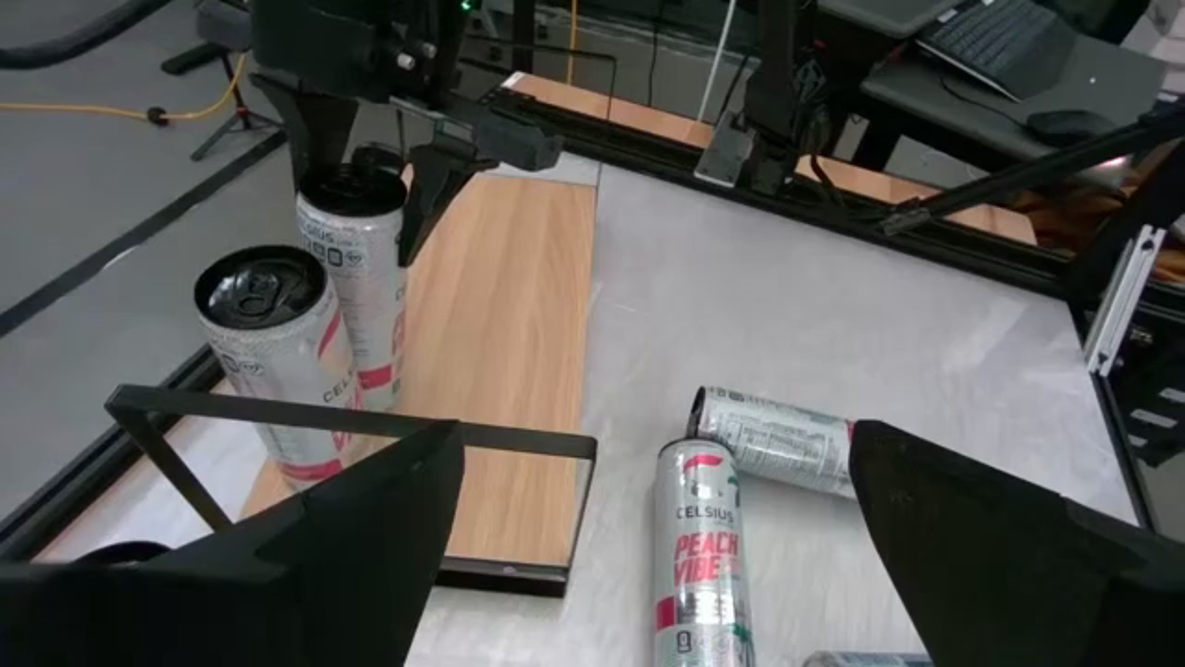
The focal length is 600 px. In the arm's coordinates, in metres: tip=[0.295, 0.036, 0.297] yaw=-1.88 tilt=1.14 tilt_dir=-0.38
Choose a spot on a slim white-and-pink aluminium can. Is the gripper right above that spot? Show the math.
Slim white-and-pink aluminium can: pixel (369, 276)
Spot straight below the gripper: below the image
Gap right in the image ≈ -0.117 m
Gap up in the image ≈ 0.189 m
Image right, in the arm's axes = (cos(yaw), sin(yaw)) = (cos(-1.88), sin(-1.88)) = (-0.304, -0.953)
Image up, in the arm's axes = (-sin(yaw), cos(yaw)) = (0.953, -0.304)
Move = gap right * image right + gap up * image up = -0.117 * (-0.304, -0.953) + 0.189 * (0.953, -0.304) = (0.216, 0.054) m
Target = tip + move = (0.295, 0.036) + (0.216, 0.054) = (0.511, 0.090) m
Distance to move = sqrt(0.216^2 + 0.054^2) = 0.223 m
Lined up (within 0.02 m)? 0.223 >= 0.02, so no
